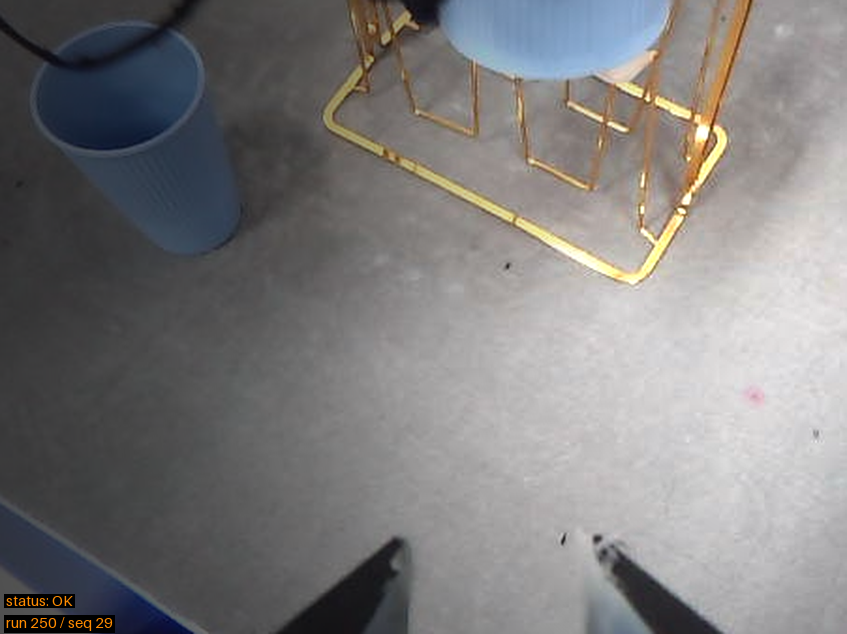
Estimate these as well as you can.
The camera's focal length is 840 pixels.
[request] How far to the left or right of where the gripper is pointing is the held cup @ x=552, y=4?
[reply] right 0.6 in
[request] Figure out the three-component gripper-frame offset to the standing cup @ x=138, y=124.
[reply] left 7.9 in / up 1.7 in / forward 15.0 in
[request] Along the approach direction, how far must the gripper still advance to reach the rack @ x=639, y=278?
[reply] 14.8 in
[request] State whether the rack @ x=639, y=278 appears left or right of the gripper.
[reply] right
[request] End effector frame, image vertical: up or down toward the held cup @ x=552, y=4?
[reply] up
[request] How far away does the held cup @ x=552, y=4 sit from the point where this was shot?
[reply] 11.9 in
